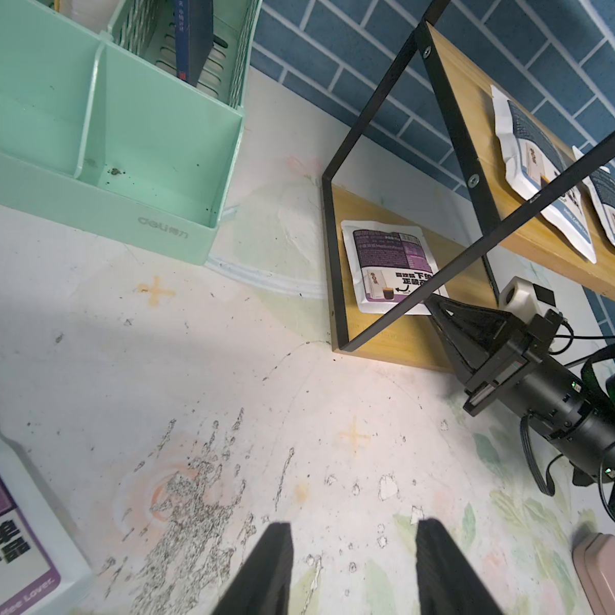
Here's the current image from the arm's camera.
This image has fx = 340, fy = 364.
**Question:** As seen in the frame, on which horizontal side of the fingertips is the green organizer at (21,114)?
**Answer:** Left

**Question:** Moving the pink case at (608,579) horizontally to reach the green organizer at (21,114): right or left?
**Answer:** Left

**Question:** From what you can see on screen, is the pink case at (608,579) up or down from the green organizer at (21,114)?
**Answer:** Down

